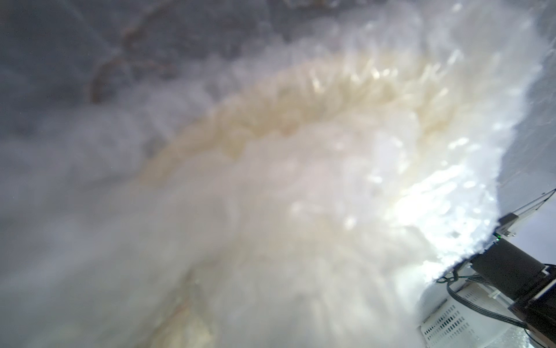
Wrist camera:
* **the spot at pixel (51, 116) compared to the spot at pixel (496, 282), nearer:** The spot at pixel (51, 116)
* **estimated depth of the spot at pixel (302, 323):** 6 cm
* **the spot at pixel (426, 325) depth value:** 60 cm
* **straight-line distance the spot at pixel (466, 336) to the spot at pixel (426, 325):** 10 cm
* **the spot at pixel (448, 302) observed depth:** 55 cm
